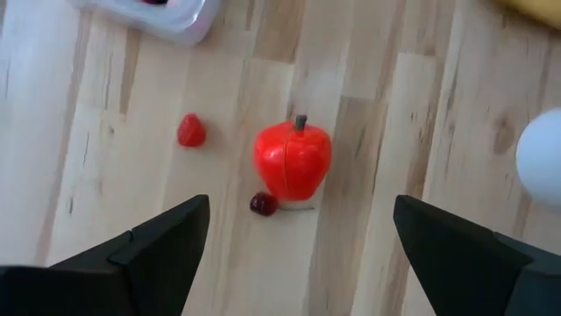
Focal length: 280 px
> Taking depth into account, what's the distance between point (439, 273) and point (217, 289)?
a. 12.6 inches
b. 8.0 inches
b
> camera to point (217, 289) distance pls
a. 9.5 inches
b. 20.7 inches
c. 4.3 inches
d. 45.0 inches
a
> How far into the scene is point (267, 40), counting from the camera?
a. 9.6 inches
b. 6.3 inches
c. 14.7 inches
a
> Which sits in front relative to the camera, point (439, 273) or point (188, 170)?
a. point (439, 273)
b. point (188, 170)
a
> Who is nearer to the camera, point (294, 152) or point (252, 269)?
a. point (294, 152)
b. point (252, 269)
a
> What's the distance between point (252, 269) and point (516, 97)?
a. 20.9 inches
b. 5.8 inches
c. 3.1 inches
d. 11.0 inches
d
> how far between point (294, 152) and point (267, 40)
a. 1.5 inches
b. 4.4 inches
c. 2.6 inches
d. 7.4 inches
b
